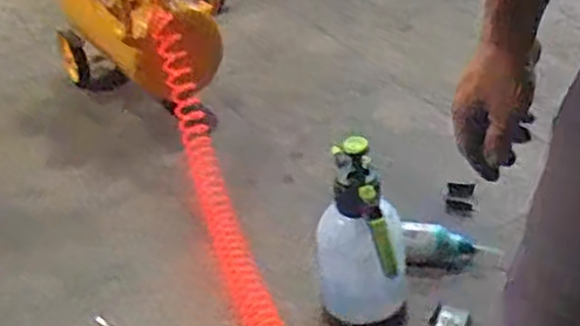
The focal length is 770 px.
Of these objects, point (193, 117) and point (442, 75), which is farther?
point (442, 75)

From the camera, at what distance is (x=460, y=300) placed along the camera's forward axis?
4.172 ft

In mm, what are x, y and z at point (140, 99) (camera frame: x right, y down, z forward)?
(-366, -156, 1917)

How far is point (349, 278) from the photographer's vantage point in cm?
116.6

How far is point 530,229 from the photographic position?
0.543 m

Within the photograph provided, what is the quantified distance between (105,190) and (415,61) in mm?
995

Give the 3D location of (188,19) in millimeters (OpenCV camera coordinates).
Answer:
(-225, -320, 1739)

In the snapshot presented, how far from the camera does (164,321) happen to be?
132.7cm

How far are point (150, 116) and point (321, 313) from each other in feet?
2.635

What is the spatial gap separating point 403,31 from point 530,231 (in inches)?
73.96

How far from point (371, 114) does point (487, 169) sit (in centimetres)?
144.8

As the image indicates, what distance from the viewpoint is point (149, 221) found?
173.6 centimetres

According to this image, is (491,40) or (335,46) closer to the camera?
(491,40)

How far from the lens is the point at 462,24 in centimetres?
235.1

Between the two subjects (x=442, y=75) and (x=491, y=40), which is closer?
(x=491, y=40)

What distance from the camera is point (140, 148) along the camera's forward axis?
1818 mm

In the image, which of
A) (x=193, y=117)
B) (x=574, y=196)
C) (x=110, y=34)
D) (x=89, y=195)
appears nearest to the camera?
(x=574, y=196)

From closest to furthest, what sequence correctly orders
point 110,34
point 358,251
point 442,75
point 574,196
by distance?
1. point 574,196
2. point 358,251
3. point 110,34
4. point 442,75

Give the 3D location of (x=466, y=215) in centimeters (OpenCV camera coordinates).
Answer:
(33.9, 10.0, 145.1)

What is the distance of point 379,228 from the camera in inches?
42.91

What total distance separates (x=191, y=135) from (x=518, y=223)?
0.663m

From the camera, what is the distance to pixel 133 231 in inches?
66.99

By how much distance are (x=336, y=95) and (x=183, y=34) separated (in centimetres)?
61.0
